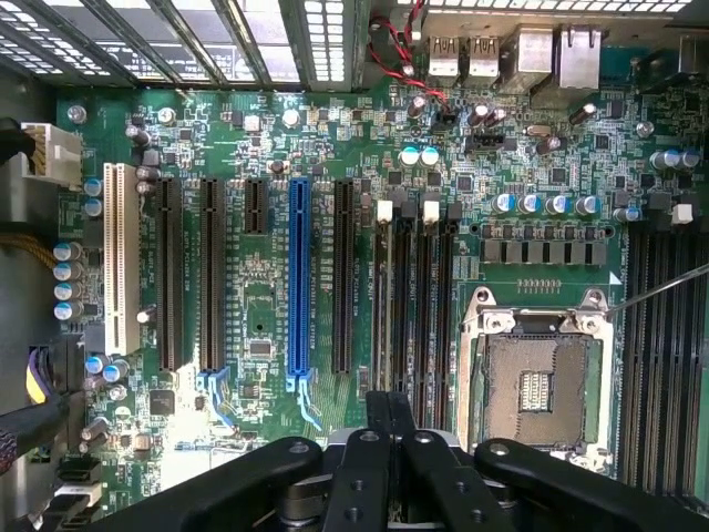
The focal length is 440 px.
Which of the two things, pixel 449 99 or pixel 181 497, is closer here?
pixel 181 497

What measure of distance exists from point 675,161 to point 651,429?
0.131 metres

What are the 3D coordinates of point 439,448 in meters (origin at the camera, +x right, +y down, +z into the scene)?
(0.020, 0.042, 0.103)

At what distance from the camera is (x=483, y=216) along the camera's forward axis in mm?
210

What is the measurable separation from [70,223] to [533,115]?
22.7 cm

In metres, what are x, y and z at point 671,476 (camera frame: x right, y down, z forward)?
(0.159, 0.103, 0.216)

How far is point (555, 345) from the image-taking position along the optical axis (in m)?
0.212

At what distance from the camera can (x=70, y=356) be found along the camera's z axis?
0.197 meters

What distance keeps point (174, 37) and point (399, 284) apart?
13.7cm

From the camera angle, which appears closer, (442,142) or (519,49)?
(519,49)

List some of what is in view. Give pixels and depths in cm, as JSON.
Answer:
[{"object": "empty processor socket", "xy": [540, 382], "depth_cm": 21.3}]

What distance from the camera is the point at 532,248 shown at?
206mm

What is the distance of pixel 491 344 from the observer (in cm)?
21.1

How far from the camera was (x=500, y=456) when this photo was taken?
0.099 metres

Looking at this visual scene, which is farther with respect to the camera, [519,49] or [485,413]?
[485,413]

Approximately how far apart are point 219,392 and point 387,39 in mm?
175

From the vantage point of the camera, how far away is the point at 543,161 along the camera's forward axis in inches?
8.23

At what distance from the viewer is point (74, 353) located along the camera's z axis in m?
0.200
